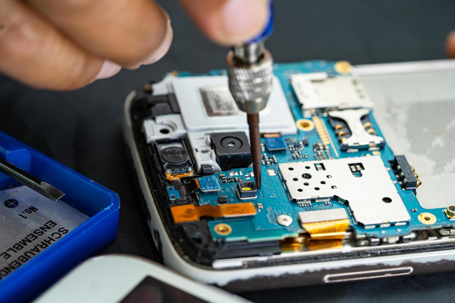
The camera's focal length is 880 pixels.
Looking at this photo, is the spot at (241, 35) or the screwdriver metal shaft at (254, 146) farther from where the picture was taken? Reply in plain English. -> The screwdriver metal shaft at (254, 146), by depth.
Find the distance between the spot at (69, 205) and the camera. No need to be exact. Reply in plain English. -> 0.20 m.
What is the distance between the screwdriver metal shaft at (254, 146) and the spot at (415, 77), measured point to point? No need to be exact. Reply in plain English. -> I'd say 0.08 m.
